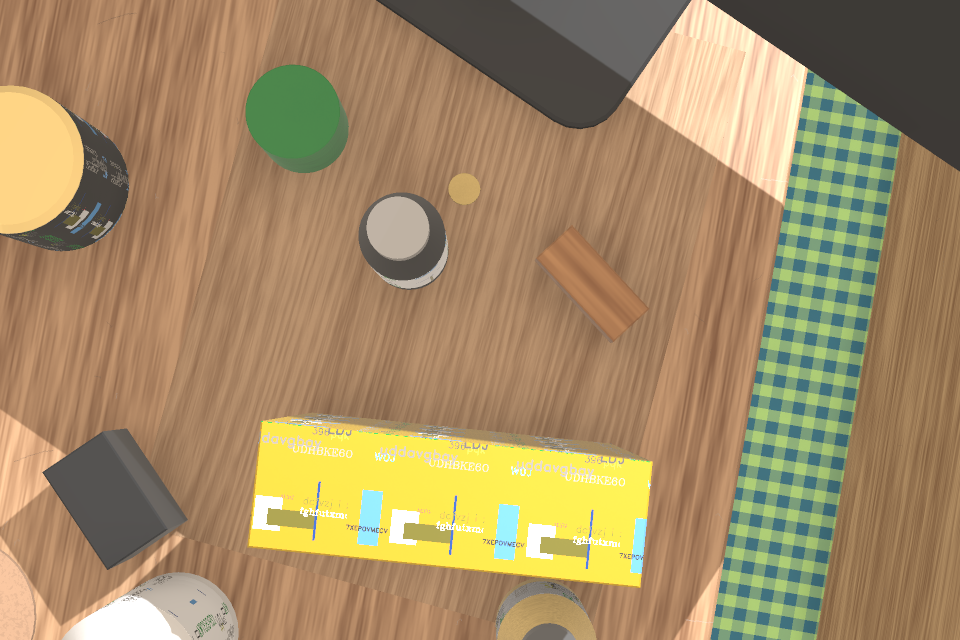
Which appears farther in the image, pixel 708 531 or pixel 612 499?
pixel 708 531

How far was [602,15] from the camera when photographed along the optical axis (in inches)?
34.56

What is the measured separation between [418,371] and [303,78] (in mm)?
175

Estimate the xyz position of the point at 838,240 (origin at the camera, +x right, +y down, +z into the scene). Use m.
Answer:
(0.404, -0.090, 1.767)

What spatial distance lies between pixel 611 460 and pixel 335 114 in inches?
10.50

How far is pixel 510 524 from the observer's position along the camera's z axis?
0.668 meters

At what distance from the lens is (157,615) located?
73.8cm

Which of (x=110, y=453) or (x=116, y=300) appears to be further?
(x=116, y=300)

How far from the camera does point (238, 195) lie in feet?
2.898

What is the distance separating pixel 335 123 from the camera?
0.827 metres

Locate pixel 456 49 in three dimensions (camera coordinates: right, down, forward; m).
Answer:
(-0.013, -0.152, 0.878)

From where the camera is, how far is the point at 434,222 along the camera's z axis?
779 mm

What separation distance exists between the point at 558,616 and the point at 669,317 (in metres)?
0.190

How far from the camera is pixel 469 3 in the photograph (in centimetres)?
87.8

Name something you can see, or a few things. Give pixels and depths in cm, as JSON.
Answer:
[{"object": "block", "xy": [115, 496], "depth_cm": 81.8}, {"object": "cylinder", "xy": [297, 118], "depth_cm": 82.7}]

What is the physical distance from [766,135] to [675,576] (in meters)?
0.253

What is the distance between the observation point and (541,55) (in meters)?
0.877
